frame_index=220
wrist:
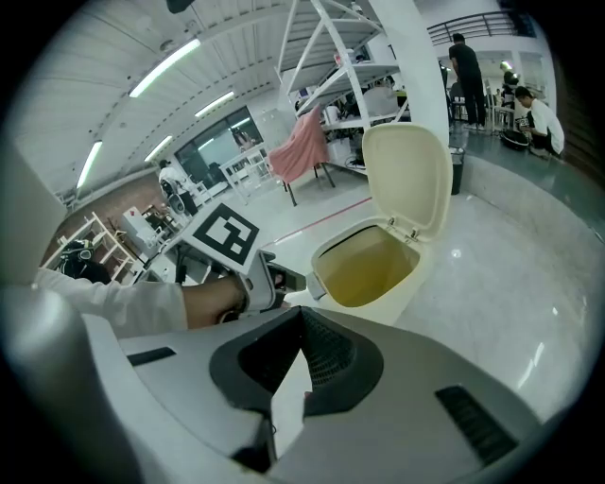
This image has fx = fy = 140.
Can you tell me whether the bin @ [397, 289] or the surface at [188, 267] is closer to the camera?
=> the surface at [188, 267]
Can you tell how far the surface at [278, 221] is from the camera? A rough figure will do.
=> about 141 cm
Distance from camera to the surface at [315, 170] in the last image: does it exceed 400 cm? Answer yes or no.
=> no
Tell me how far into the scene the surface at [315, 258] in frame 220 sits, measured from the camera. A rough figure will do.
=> about 35 cm
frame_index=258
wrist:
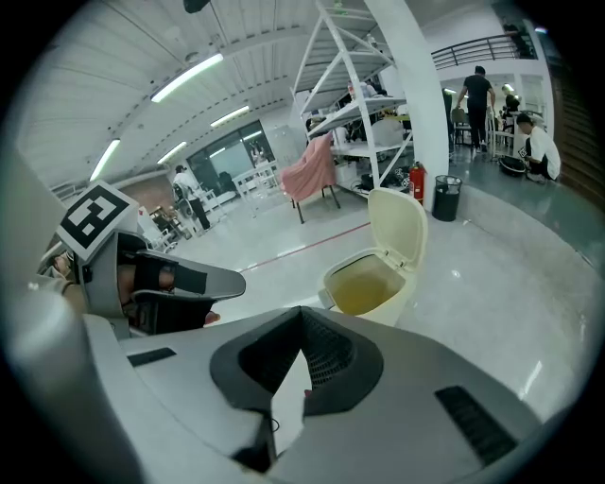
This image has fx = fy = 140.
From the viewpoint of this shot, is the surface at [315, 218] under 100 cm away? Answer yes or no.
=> no
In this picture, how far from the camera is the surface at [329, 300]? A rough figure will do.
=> about 37 cm
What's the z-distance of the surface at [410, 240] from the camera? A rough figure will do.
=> about 31 cm
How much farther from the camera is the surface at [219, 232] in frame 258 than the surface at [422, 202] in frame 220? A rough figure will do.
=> 224 cm
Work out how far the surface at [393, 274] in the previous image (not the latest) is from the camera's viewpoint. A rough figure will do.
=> about 43 cm
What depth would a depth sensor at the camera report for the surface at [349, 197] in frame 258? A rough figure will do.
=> about 180 cm
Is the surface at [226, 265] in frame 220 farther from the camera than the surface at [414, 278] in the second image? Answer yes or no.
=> no
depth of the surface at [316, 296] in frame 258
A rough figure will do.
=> about 82 cm
